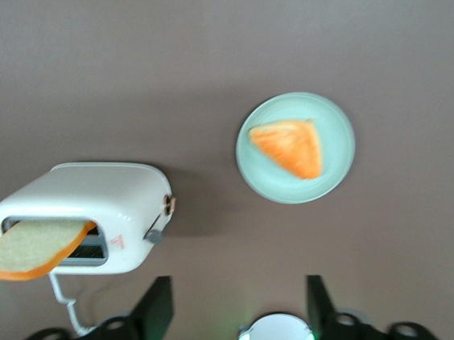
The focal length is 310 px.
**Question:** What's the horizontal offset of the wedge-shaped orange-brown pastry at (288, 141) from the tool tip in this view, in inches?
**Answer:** right 2.1in

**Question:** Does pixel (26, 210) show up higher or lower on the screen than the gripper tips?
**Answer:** higher

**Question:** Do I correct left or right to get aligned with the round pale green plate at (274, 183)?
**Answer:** right

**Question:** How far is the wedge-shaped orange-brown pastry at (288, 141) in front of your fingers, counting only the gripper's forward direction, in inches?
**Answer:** 14.3in

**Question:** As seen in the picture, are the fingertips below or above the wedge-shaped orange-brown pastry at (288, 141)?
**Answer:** below

